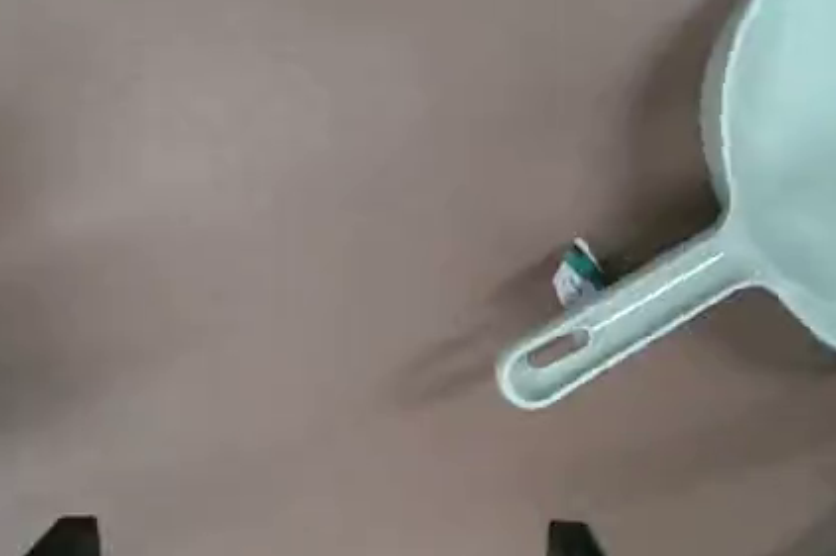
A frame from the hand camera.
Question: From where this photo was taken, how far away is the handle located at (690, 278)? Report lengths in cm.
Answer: 37.0

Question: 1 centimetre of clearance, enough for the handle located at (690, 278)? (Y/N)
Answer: N

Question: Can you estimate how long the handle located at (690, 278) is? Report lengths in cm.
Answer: 12.9

